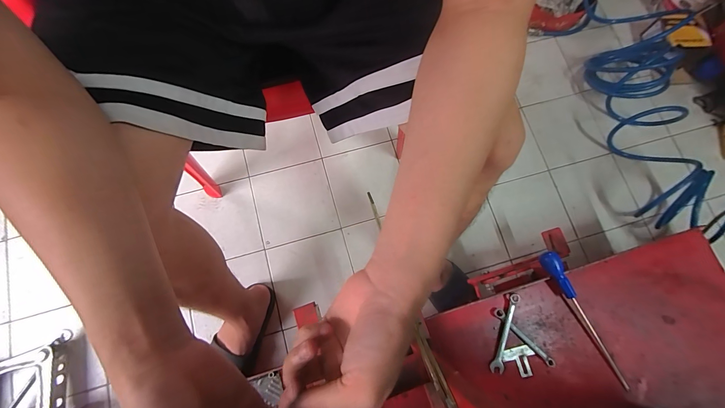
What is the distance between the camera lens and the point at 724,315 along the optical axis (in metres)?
0.574

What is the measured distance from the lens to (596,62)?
0.873m

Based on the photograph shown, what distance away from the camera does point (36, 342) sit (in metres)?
0.686

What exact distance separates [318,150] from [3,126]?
64.3cm

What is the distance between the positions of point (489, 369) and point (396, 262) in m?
0.460

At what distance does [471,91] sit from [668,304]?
65.6cm

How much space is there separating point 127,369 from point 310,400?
128mm

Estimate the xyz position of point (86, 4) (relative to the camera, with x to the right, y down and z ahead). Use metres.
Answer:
(-0.279, -0.202, 0.310)

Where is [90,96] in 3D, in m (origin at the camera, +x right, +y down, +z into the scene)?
(-0.241, -0.096, 0.271)

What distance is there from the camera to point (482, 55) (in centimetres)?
23.7

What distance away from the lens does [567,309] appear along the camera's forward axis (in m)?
0.583

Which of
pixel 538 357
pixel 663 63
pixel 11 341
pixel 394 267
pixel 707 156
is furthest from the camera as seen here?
pixel 707 156

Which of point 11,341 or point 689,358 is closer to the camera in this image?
point 689,358

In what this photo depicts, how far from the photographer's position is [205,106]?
37.2cm

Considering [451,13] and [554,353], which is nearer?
[451,13]

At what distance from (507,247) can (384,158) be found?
39.7 cm

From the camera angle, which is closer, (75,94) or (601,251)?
(75,94)

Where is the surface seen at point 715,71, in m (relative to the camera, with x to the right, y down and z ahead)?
(0.970, -0.363, 0.840)

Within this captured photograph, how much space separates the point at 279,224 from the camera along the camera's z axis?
787mm

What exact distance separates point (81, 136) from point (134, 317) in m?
0.149

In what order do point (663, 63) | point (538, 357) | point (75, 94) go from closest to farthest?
point (75, 94)
point (538, 357)
point (663, 63)

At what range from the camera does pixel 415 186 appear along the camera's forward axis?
9.46 inches

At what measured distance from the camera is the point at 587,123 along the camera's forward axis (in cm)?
86.8
